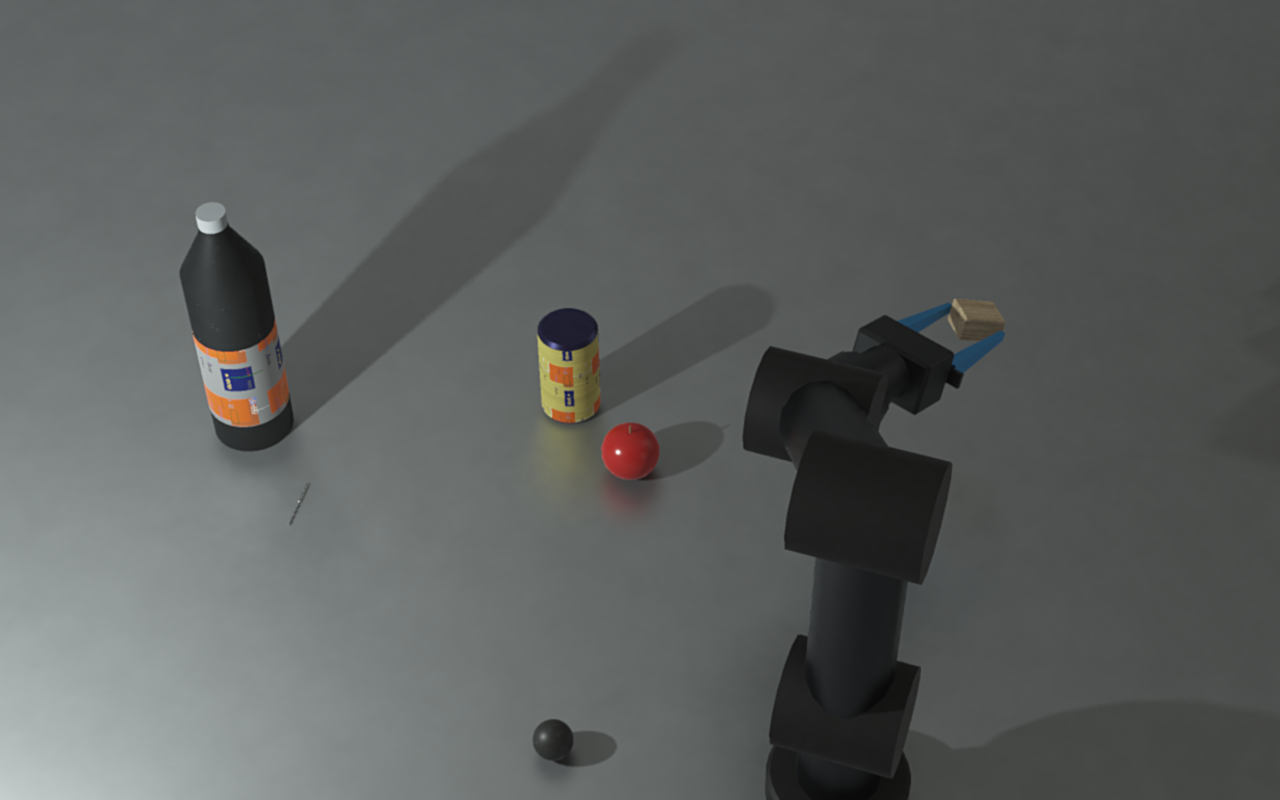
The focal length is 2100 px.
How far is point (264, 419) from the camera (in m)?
2.281
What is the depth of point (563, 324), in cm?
226.9
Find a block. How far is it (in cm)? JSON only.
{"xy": [975, 319], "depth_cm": 219.2}
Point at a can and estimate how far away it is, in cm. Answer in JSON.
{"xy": [569, 365], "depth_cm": 226.3}
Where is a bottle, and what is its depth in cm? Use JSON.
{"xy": [235, 335], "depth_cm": 218.2}
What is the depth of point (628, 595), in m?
2.166
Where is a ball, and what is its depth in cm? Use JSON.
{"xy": [553, 739], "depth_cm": 200.1}
